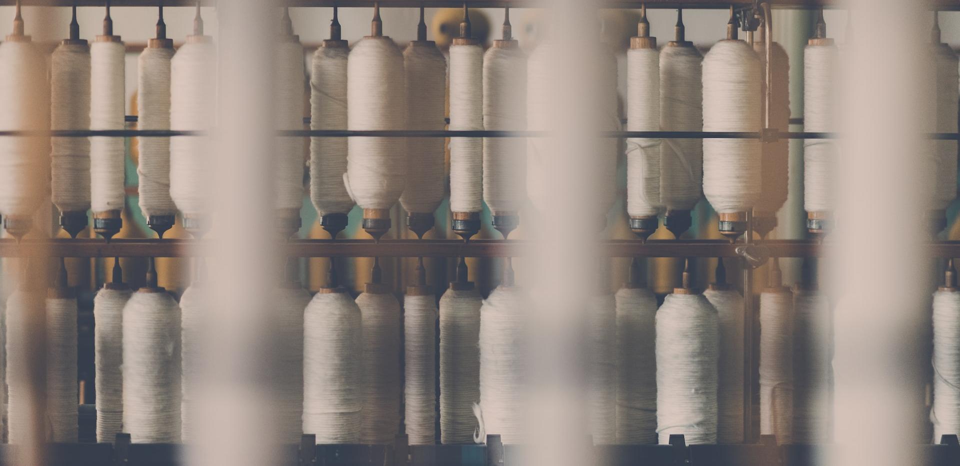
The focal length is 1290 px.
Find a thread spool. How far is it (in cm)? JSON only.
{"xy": [642, 122], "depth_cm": 212.6}
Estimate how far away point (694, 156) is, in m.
2.147
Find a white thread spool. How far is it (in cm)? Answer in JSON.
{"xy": [819, 123], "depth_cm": 212.7}
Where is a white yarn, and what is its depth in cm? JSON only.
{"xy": [191, 118], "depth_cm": 209.0}
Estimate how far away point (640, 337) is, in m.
2.169
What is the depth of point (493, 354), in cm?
213.1
